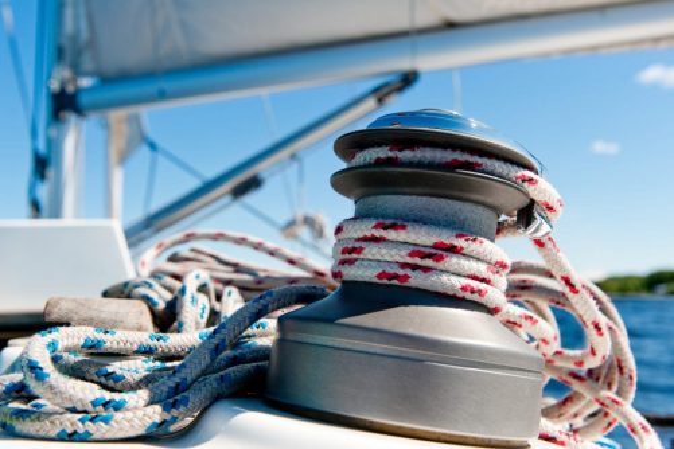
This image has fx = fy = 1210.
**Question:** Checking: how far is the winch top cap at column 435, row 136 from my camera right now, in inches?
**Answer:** The depth is 27.2 in.

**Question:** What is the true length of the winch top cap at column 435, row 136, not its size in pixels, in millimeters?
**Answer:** Probably 116 mm.

